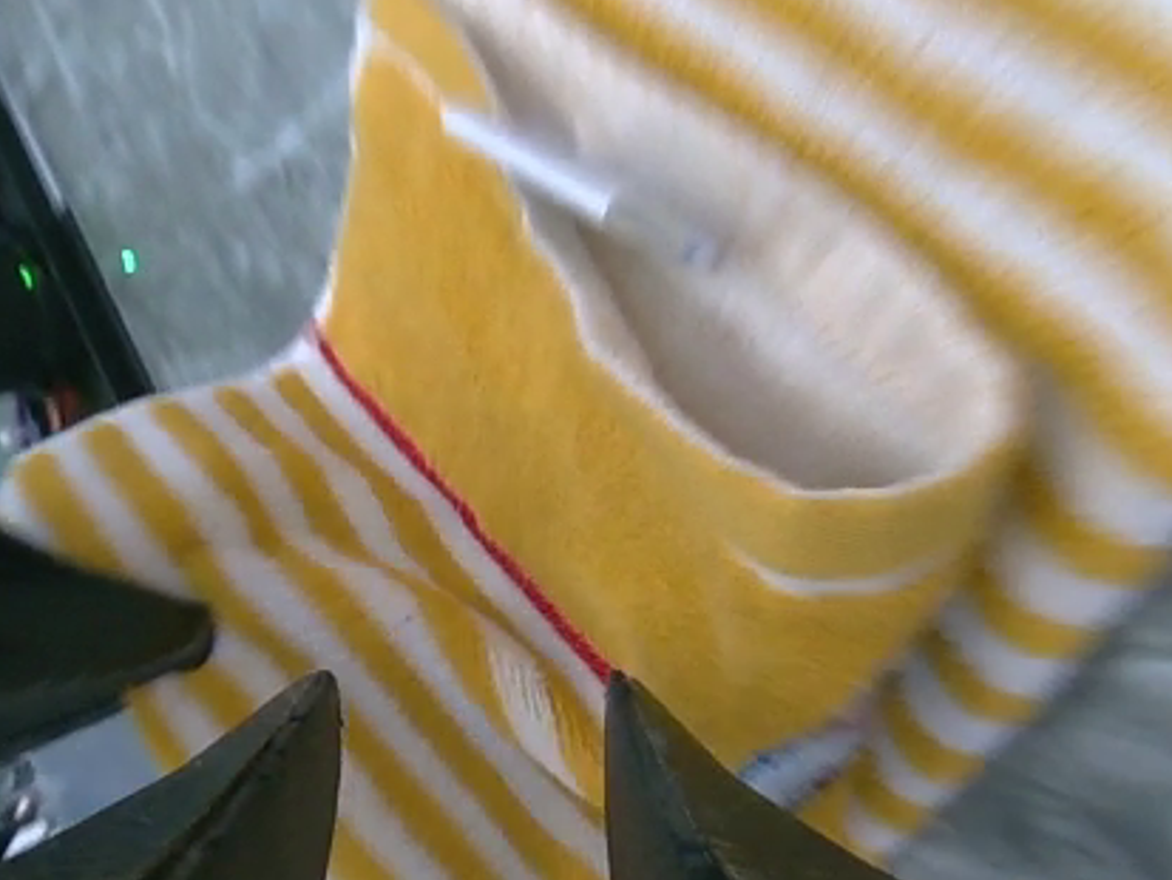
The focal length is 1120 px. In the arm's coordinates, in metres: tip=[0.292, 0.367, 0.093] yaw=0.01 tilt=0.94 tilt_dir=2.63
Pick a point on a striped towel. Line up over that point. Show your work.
Striped towel: at (1031, 157)
Spot straight below the gripper: (702, 595)
Offset right in the picture ~ 0.028 m
Offset up in the picture ~ 0.067 m
Picture right, in the arm's axes = (cos(yaw), sin(yaw)) = (cos(0.01), sin(0.01)) = (1.000, 0.010)
Picture up, in the arm's axes = (-sin(yaw), cos(yaw)) = (-0.010, 1.000)
Move = offset right * picture right + offset up * picture up = 0.028 * (1.000, 0.010) + 0.067 * (-0.010, 1.000) = (0.027, 0.067) m
New position = tip + move = (0.292, 0.367) + (0.027, 0.067) = (0.319, 0.434) m
Distance to move = sqrt(0.027**2 + 0.067**2) = 0.072 m
Already lined up (within 0.02 m)? 0.072 >= 0.02, so no
